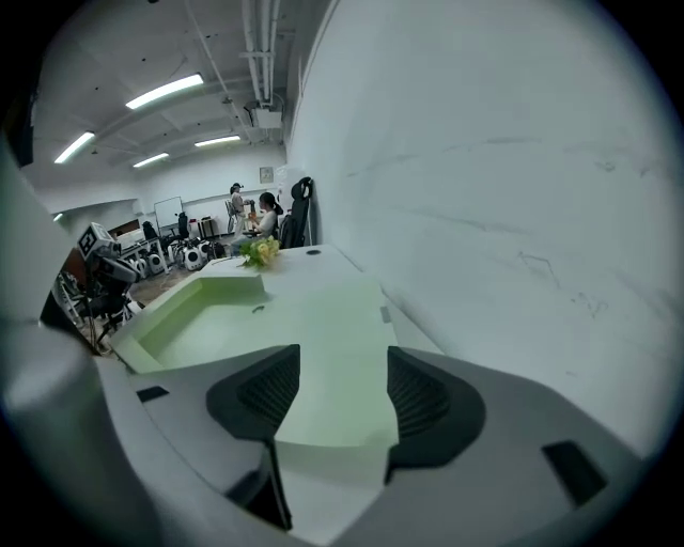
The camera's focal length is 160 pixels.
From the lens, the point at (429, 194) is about 24cm away.
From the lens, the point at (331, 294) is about 39cm away.
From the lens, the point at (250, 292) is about 39cm away.
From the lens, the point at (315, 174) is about 101cm away.
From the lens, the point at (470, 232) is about 18cm away.
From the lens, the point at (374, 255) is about 45cm away.
